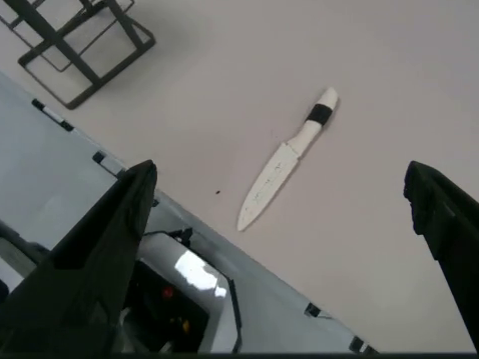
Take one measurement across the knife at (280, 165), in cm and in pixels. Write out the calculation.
Physical size ≈ 19.4 cm
Endpoints: (237, 225), (334, 90)
Size in pixels = √((334 - 237)² + (225 - 90)²) = 166 px
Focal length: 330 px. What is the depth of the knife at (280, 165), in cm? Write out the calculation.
Distance from the camera = focal length · physical size / size in pixels = 330 · 19.4 / 166 = 38.6 cm
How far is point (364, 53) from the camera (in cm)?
41.4
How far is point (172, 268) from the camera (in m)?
0.91
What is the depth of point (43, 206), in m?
1.22
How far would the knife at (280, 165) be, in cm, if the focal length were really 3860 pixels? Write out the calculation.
Distance from the camera = focal length · physical size / size in pixels = 3860 · 19.4 / 166 = 451.1 cm
